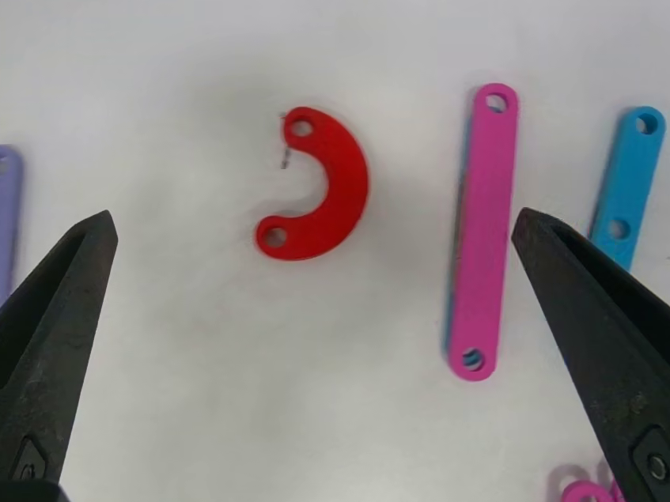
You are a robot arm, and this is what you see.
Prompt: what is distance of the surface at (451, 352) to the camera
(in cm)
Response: The distance from the camera to the surface at (451, 352) is 21.9 cm.

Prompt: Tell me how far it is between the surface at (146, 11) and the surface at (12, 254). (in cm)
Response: The surface at (146, 11) and the surface at (12, 254) sit about 12.7 cm from each other.

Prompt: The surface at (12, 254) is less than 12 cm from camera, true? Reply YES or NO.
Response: NO

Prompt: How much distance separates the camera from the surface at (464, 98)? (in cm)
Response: The range from the camera to the surface at (464, 98) is 24.5 cm.

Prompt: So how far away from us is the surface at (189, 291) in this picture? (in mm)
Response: The range from the camera to the surface at (189, 291) is 217 mm.

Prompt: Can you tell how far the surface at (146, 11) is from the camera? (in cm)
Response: Relative to the camera, the surface at (146, 11) sits at a depth of 22.9 cm.

